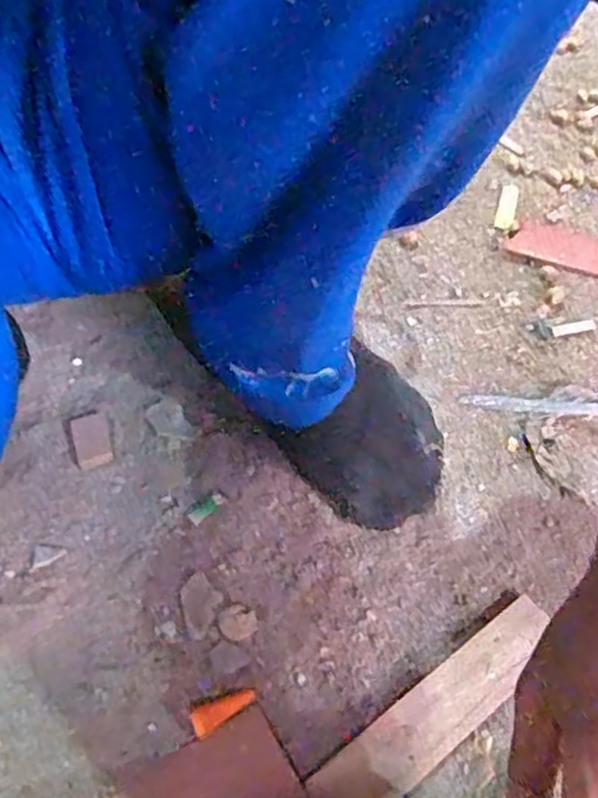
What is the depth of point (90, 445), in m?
0.46
